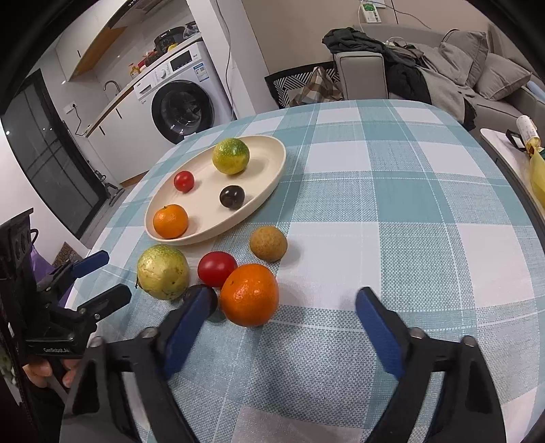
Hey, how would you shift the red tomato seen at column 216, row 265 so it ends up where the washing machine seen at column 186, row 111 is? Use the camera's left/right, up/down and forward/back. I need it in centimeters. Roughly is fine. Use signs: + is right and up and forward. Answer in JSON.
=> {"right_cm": -67, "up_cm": 95, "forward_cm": 110}
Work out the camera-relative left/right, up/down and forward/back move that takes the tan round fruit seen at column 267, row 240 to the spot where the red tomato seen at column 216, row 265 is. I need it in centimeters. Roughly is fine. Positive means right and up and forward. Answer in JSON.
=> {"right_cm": -4, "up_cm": -2, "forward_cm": 0}
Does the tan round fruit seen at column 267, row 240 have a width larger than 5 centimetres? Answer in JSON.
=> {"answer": false}
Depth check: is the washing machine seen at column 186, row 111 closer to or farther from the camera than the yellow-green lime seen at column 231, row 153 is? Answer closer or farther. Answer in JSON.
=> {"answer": "farther"}
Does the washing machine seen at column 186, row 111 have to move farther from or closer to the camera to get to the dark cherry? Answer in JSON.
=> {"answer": "closer"}
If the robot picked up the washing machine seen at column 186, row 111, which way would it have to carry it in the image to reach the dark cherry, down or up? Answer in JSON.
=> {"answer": "down"}
